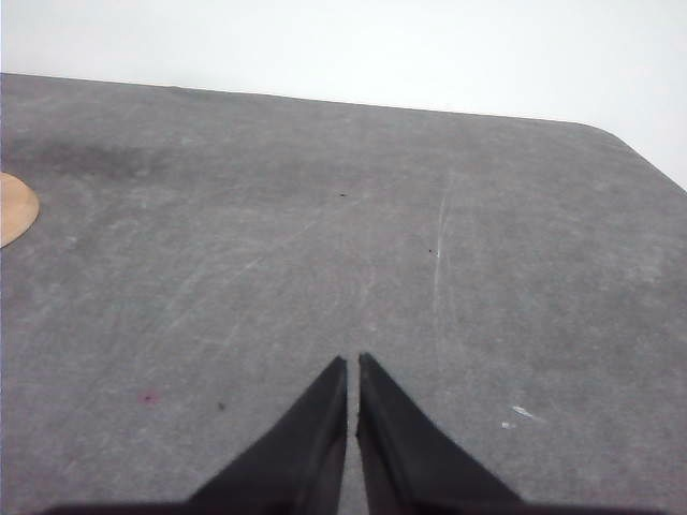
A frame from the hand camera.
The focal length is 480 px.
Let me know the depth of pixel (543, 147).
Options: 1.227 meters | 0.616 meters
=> 0.616 meters
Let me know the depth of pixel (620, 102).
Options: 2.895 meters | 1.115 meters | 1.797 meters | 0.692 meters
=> 0.692 meters
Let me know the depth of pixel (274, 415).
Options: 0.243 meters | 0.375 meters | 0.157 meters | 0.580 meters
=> 0.243 meters
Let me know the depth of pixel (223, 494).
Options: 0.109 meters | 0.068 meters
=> 0.068 meters
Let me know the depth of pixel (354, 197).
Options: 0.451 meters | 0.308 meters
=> 0.451 meters
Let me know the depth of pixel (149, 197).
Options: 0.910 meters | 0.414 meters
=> 0.414 meters
